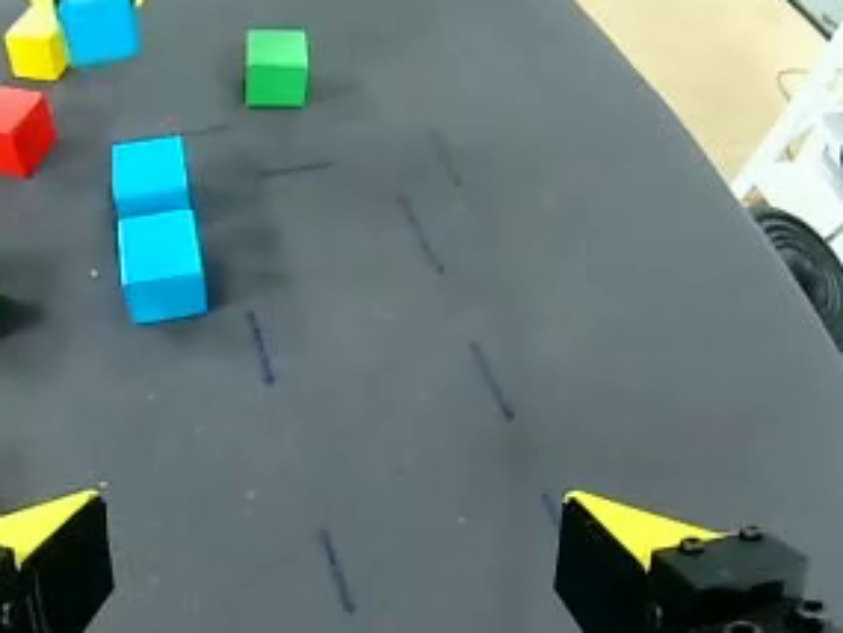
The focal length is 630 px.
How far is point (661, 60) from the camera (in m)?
1.798
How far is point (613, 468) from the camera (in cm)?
22.7
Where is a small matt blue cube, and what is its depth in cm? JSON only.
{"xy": [164, 273], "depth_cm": 21.6}
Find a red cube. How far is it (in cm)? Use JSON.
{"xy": [13, 128], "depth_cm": 24.7}
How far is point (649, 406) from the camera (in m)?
0.245
